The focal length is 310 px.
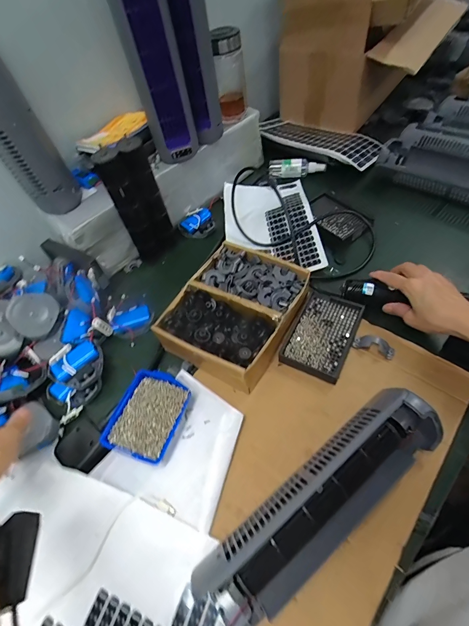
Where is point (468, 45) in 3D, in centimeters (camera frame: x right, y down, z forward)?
(77.6, -88.5, 104.2)

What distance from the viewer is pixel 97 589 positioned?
34.6 centimetres

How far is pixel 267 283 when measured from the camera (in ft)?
1.677

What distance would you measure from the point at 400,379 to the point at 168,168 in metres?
0.552

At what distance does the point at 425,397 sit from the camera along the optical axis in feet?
1.409

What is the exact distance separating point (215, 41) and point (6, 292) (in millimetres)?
618

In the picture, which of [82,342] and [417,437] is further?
[82,342]

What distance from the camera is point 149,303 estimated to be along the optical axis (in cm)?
59.1

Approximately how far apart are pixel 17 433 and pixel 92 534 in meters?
0.152

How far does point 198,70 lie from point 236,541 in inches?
27.49

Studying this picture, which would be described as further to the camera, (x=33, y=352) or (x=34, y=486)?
(x=33, y=352)

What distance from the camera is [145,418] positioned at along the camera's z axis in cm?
42.2

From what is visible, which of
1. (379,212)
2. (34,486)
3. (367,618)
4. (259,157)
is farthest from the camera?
(259,157)

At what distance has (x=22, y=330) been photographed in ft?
1.689

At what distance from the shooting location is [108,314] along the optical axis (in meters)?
0.532

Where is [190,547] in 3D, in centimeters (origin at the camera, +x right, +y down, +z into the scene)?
(-4.9, 26.5, 35.6)

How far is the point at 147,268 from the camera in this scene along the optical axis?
638 mm

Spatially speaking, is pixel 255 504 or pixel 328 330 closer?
pixel 255 504

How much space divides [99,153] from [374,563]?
0.638 metres

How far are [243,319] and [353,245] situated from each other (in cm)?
27.2

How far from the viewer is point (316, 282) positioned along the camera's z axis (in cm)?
54.1

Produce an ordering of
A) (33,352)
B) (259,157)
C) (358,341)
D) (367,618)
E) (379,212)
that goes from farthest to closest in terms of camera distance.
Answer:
(259,157) > (379,212) > (33,352) > (358,341) > (367,618)

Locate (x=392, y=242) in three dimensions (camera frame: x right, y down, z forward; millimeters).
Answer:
(327, -145, 650)
